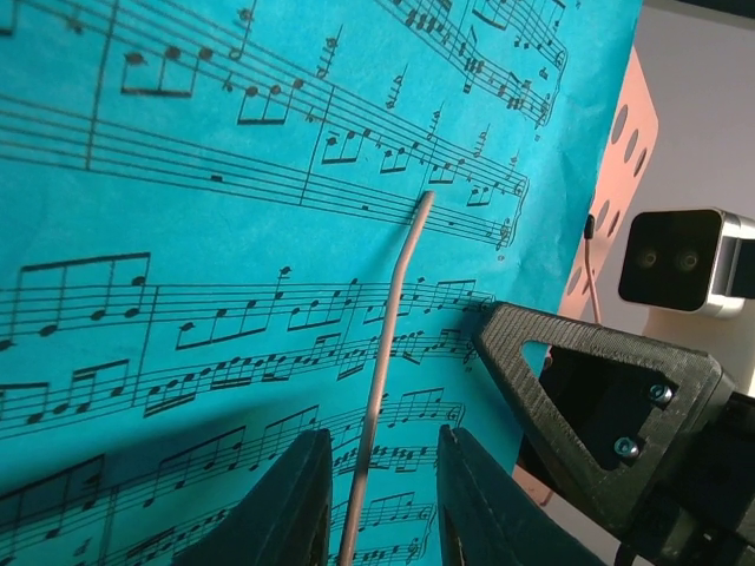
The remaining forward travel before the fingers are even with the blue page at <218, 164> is 0.6 centimetres.
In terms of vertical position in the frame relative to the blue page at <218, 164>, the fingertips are further down.
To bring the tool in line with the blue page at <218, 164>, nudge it left.
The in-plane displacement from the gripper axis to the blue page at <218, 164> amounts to 2.8 centimetres left and 5.8 centimetres up.
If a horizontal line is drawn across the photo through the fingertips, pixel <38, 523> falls below it.
